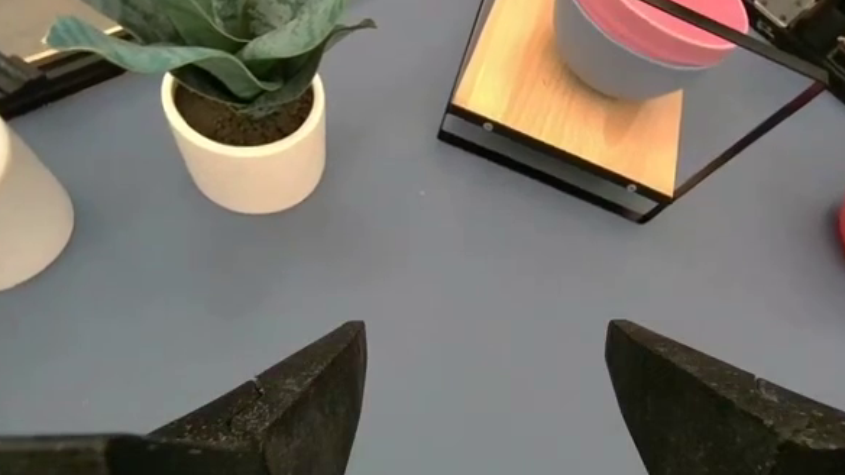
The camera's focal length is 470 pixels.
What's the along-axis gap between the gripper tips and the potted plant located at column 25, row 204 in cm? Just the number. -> 14.9
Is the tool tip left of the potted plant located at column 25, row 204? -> no
